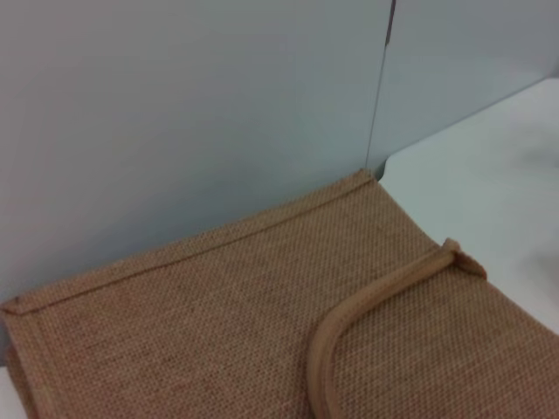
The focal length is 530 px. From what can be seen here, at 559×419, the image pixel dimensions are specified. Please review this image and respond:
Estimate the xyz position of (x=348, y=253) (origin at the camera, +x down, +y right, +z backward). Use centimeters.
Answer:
(2.6, 4.6, -33.2)

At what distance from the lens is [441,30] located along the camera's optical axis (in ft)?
1.549

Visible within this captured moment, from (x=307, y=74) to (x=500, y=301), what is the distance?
0.191 meters

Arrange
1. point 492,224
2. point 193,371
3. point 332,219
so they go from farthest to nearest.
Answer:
point 492,224 > point 332,219 > point 193,371

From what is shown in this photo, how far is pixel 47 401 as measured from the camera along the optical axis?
247 millimetres

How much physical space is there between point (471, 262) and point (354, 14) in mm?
191

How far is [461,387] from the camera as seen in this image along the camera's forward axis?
0.262 metres

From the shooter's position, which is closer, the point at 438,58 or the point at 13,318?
the point at 13,318

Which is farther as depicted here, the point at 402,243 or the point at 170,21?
the point at 402,243

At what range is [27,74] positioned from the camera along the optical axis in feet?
0.780

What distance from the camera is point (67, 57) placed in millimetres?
248

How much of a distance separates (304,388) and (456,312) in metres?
0.103

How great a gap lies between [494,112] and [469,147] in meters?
0.103

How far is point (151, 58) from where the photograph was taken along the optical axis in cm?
27.8

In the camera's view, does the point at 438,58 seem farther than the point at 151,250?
Yes

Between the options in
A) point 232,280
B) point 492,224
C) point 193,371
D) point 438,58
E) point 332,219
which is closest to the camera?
point 193,371

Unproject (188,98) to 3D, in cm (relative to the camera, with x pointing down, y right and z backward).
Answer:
(-6.5, -4.9, -30.5)

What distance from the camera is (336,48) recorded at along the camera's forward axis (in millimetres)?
382

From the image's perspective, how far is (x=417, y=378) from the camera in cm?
26.4

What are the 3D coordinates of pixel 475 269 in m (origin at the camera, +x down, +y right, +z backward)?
(0.035, 0.121, -0.322)

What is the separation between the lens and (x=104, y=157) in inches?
11.12

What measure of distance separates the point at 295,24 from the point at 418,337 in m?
0.207

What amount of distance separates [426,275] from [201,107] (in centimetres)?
16.7
